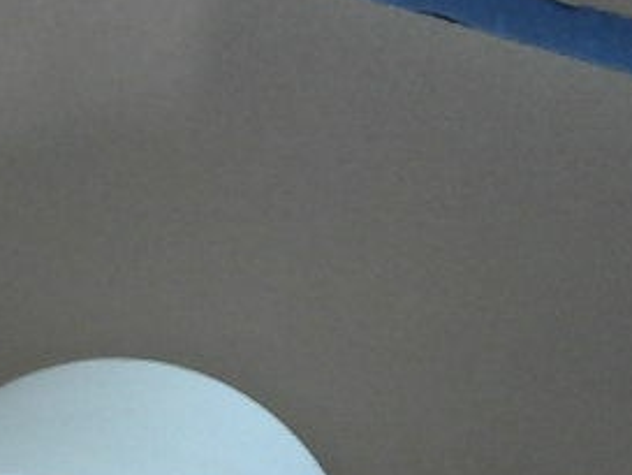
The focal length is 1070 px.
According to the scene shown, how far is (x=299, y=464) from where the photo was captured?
19.1 centimetres

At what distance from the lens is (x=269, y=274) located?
200 mm

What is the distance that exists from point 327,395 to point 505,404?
0.03 meters

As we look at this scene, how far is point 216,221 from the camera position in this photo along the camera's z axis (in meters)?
0.20

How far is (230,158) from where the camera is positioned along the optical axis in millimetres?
198

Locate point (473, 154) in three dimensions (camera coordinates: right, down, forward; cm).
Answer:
(2.9, -1.5, 19.7)

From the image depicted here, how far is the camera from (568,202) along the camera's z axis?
19.8 cm

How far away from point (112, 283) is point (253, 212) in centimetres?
2.9

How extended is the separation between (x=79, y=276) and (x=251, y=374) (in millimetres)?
37

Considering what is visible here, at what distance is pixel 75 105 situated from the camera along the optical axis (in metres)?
0.20

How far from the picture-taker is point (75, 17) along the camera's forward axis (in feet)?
0.64

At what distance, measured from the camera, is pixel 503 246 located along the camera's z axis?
19.9 cm

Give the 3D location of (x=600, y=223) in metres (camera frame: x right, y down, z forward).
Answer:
(0.052, -0.003, 0.199)

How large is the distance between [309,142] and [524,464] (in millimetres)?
71

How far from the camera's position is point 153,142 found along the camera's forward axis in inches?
7.77

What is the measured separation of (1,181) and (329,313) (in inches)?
2.59

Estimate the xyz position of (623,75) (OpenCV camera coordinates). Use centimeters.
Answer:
(5.7, -3.0, 19.6)
